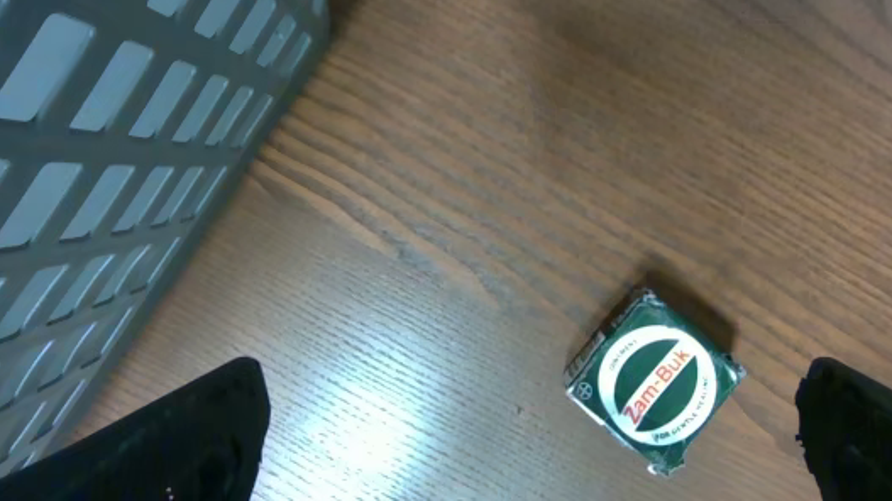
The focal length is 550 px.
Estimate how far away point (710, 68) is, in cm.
29.3
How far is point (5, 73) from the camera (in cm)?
11.0
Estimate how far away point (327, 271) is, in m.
0.288
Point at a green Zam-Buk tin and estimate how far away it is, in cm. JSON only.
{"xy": [650, 376], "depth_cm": 26.0}
